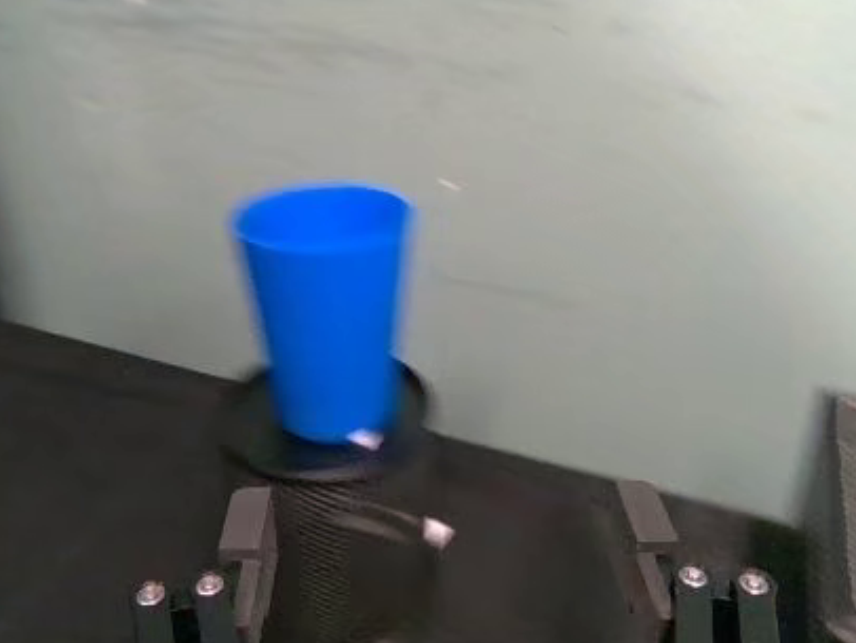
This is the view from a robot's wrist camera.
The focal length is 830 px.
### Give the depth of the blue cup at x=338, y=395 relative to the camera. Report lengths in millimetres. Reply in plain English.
The distance between the lens and the blue cup at x=338, y=395 is 294 mm.

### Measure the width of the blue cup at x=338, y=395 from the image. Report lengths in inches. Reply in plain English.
Measured across, the blue cup at x=338, y=395 comes to 1.9 in.

